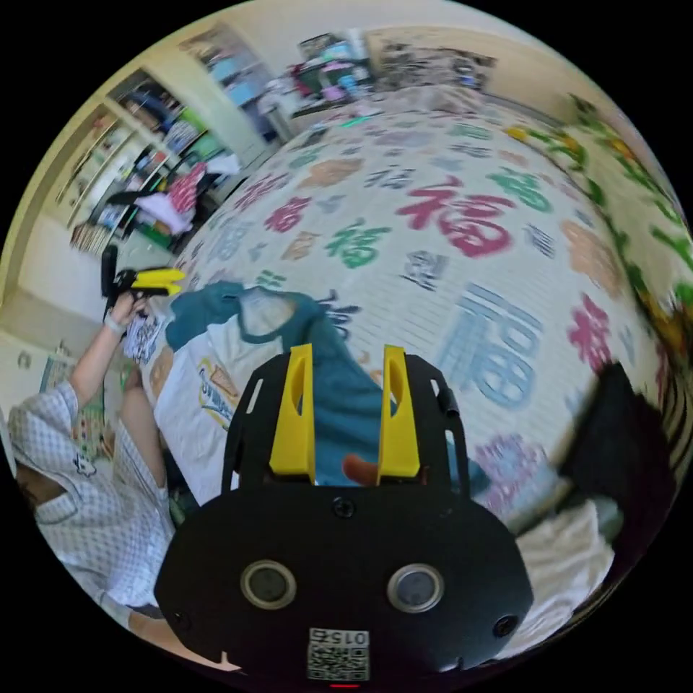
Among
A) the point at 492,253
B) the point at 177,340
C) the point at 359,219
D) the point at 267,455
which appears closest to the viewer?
the point at 267,455

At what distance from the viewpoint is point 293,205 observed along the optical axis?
1.347 ft

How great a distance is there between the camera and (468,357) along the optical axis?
0.217 m

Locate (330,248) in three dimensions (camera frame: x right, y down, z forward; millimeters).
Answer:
(-23, -175, 325)

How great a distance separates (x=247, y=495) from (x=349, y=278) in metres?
0.295

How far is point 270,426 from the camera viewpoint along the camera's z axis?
0.071 meters

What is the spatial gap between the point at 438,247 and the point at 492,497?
0.345m

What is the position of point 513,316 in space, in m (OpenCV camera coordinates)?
(0.220, -0.044, 0.207)

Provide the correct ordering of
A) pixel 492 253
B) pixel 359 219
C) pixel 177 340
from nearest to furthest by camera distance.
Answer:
pixel 492 253 < pixel 359 219 < pixel 177 340

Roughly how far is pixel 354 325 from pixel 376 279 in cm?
7.6

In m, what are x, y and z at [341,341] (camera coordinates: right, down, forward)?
(-0.003, -0.012, 0.275)

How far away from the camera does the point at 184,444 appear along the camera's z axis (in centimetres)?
34.5

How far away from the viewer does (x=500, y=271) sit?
22.4cm

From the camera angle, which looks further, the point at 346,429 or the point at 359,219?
the point at 359,219

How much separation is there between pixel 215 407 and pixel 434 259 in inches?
17.55

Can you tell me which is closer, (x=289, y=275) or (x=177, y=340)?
(x=289, y=275)

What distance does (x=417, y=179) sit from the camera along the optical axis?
313mm

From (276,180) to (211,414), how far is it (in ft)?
2.272

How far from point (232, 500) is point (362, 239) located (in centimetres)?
35.5

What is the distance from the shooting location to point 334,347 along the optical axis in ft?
0.893

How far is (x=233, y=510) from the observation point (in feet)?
0.133

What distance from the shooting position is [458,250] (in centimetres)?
25.1

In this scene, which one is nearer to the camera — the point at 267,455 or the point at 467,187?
the point at 267,455
